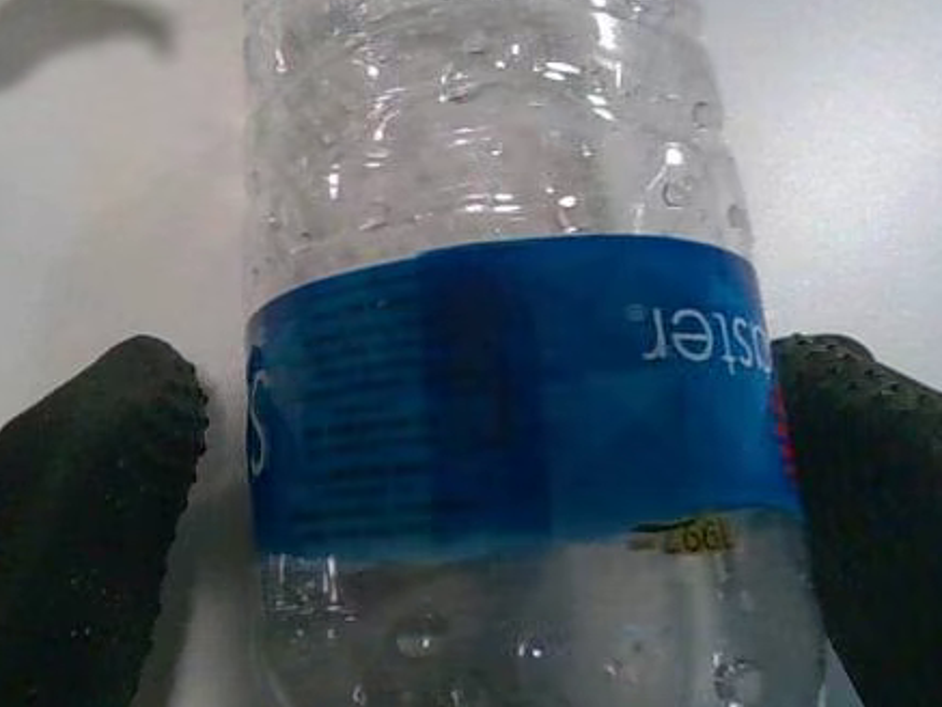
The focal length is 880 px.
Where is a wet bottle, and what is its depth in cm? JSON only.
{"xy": [507, 354], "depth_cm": 7.5}
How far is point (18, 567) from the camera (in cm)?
6.9
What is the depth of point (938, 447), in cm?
7.5
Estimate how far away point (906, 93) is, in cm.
14.1
